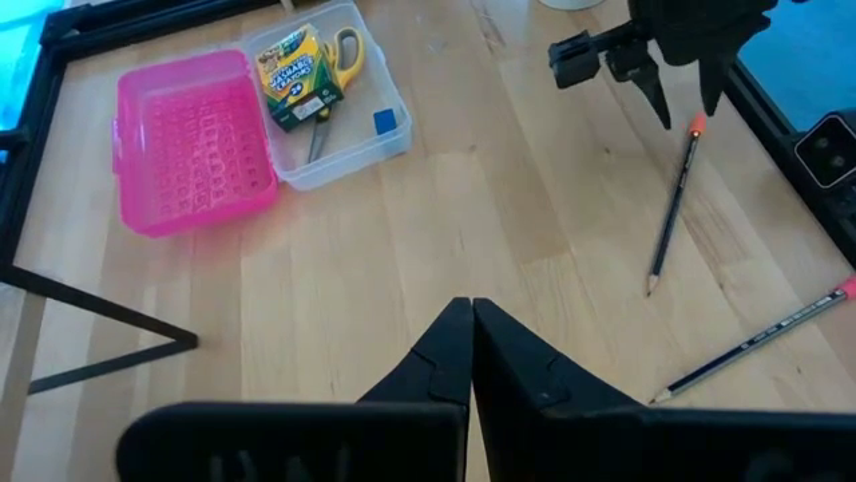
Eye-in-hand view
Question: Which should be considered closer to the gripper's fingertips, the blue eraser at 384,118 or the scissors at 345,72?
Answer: the blue eraser

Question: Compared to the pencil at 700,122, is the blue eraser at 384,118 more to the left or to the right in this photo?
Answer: left

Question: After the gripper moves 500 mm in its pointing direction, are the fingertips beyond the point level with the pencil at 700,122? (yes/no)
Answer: yes

